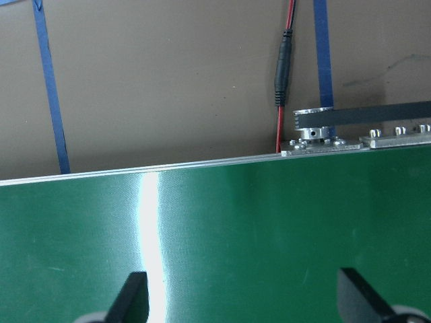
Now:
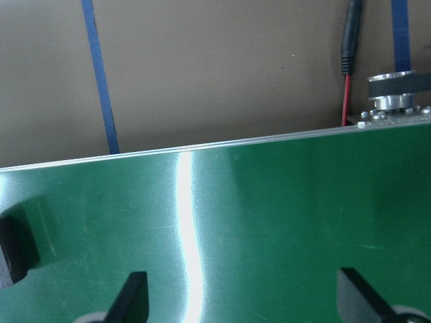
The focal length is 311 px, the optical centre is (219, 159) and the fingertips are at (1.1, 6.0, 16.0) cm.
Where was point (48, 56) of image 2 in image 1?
[0, 75]
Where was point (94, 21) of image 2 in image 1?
[48, 45]
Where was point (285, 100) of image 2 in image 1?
[227, 126]
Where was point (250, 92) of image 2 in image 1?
[196, 118]
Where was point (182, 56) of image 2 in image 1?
[133, 82]
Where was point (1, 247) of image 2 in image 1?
out of view
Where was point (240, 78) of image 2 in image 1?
[186, 105]
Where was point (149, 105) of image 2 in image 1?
[100, 126]
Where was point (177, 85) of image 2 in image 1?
[127, 109]
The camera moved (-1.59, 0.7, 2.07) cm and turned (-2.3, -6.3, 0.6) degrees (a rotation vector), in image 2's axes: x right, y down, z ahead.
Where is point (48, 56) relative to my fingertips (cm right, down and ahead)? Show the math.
Match in image 1: (0, 75)
Lens distortion: small
With the camera's turn undone = (0, 75) rotated by (2.3, 6.3, -0.6) degrees = (45, 70)
Disparity in y = 70 − 56 = 14 px
Pixels from centre = 70 − 159 = -89 px
Depth = (focal length × move down − pixels from centre × move ahead) ÷ disparity = (311 × 0.7 − (-89) × 2.07) ÷ 14 = (217.7 − (-184.23)) ÷ 14 = 401.93 ÷ 14 = 28.7 cm
Right of the camera = (x − centre x) × depth ÷ focal length = (48 − 219) × 28.7 ÷ 311 = -15.8 cm
Down from the camera = (y − centre y) × depth ÷ focal length = (56 − 159) × 28.7 ÷ 311 = -9.5 cm
From the fingertips = (right, down, depth) − fingertips = (-15.8, -9.5, 28.7) − (1.1, 6.0, 16.0) = (-16.9, -15.5, 12.7) cm
Would closing now pinch that exact spot? no
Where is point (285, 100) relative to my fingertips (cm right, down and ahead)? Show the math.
Match in image 1: (227, 126)
Lens distortion: small
With the camera's turn undone = (227, 126) rotated by (2.3, 6.3, -0.6) degrees = (261, 113)
Disparity in x = 261 − 285 = -24 px
Pixels from centre = 261 − 219 = 42 px
Depth = (focal length × move right − pixels from centre × move ahead) ÷ disparity = (311 × (-1.59) − 42 × 2.07) ÷ (-24) = (-494.49 − 86.94) ÷ (-24) = -581.43 ÷ (-24) = 24.2 cm
Right of the camera = (x − centre x) × depth ÷ focal length = (285 − 219) × 24.2 ÷ 311 = 5.1 cm
Down from the camera = (y − centre y) × depth ÷ focal length = (100 − 159) × 24.2 ÷ 311 = -4.6 cm
From the fingertips = (right, down, depth) − fingertips = (5.1, -4.6, 24.2) − (1.1, 6.0, 16.0) = (4.0, -10.6, 8.2) cm
Would closing now pinch that exact spot? no
